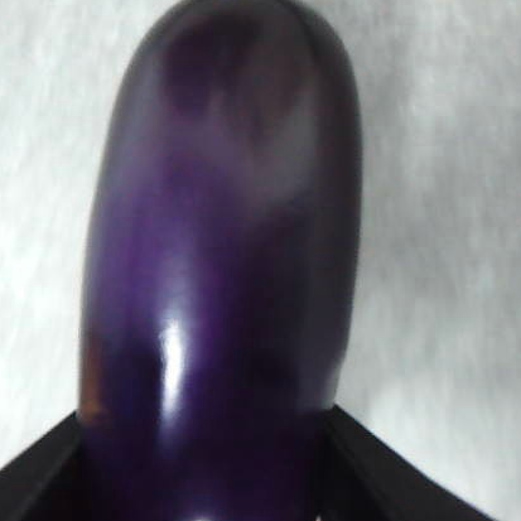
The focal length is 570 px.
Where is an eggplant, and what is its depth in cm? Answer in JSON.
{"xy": [220, 271], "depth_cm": 7.8}
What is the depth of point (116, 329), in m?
0.08
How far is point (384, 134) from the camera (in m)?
0.13
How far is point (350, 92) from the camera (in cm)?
9.7
